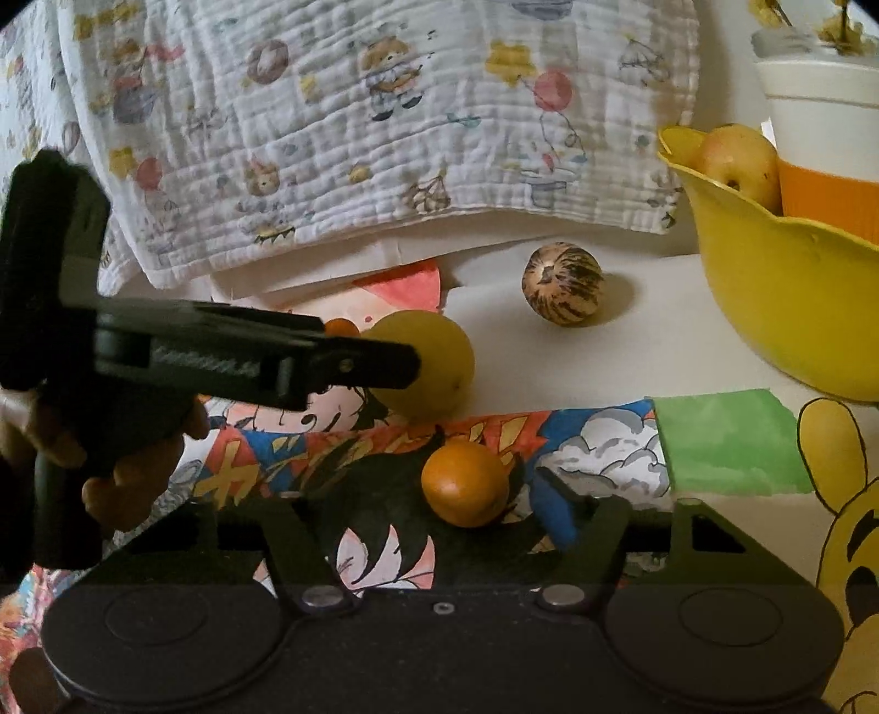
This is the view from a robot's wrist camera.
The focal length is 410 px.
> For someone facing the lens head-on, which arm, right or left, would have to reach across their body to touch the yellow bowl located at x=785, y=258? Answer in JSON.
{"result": "right"}
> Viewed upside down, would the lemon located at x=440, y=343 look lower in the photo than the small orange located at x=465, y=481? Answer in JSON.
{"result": "yes"}
